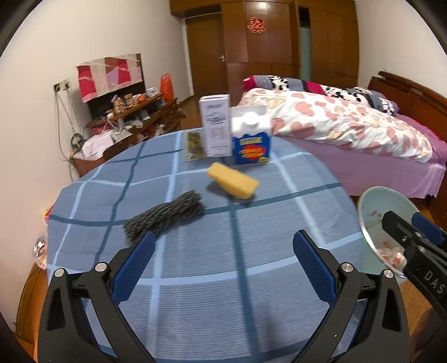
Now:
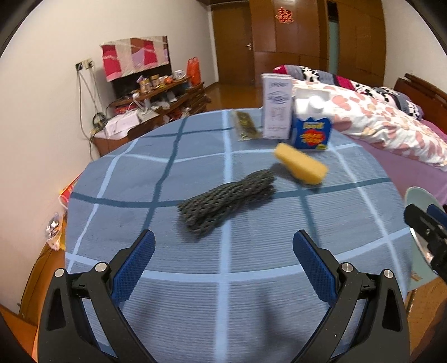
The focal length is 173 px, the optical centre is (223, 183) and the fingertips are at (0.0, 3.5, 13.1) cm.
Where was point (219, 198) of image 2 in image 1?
[151, 217]
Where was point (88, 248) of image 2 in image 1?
[64, 260]
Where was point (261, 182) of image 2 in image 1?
[186, 202]
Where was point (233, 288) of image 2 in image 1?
[162, 291]
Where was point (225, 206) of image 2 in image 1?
[157, 224]
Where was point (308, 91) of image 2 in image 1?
[243, 108]
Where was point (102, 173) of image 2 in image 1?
[73, 197]
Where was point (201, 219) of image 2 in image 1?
[138, 235]
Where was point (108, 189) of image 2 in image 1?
[78, 211]
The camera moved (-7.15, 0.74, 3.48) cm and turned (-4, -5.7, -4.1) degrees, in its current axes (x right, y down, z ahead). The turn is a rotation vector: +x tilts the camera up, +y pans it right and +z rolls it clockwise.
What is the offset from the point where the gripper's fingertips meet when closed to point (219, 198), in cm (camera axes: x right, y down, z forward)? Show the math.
Match in image 1: (151, 217)
Lens distortion: too large to triangulate
Depth by eye: about 19.0 cm
Right of the camera = (x - centre x) * depth / focal length = (219 - 223) * 19.0 / 173 = -0.4 cm
Down from the camera = (y - centre y) * depth / focal length = (198 - 183) * 19.0 / 173 = 1.6 cm
From the fingertips = (right, down, depth) - fingertips = (-0.4, 1.6, 19.0) - (0.0, 3.5, 13.1) = (-0.4, -1.9, 5.9) cm
Would the fingertips close on that exact spot? no
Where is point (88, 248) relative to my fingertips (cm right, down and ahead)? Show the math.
Match in image 1: (64, 260)
Lens distortion: too large to triangulate
Depth by eye: about 16.8 cm
Right of the camera: about -18.3 cm
Down from the camera: about 8.9 cm
From the fingertips = (right, down, depth) - fingertips = (-18.3, 8.9, 16.8) - (0.0, 3.5, 13.1) = (-18.3, 5.4, 3.7) cm
Would the fingertips close on that exact spot? no
